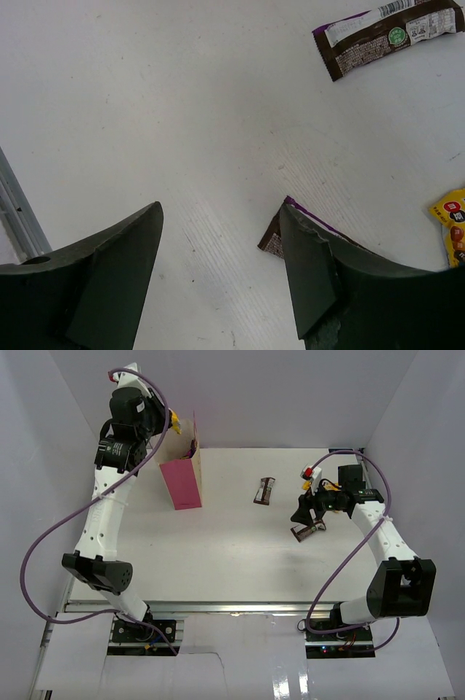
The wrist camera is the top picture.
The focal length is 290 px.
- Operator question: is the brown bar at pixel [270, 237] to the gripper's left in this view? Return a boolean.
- False
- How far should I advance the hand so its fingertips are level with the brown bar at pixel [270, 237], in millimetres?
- 60 mm
